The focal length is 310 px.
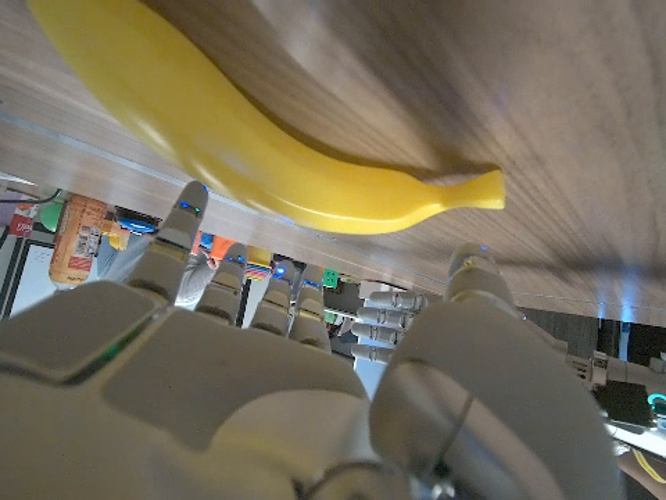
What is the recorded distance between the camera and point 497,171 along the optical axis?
137 millimetres

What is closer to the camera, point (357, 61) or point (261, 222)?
point (357, 61)

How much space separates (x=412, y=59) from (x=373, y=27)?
1.4 centimetres

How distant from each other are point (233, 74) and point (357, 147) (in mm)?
59

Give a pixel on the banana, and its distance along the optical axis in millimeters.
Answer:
(289, 167), 132 millimeters

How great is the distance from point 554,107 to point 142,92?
0.130 m

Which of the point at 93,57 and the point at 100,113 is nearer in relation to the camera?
the point at 93,57

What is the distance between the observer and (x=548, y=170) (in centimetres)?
13.2

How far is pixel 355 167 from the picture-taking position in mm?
144

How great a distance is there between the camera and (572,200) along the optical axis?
0.507ft

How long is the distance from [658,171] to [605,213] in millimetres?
47

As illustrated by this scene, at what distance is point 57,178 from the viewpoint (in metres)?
0.363

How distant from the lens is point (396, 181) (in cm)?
14.8

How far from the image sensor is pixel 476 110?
0.105 m

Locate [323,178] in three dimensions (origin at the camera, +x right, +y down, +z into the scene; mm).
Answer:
(-4, -30, 139)

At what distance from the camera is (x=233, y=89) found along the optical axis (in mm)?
114

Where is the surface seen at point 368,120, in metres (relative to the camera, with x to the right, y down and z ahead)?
(0.014, -0.047, 0.121)

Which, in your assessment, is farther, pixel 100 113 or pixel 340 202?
pixel 100 113
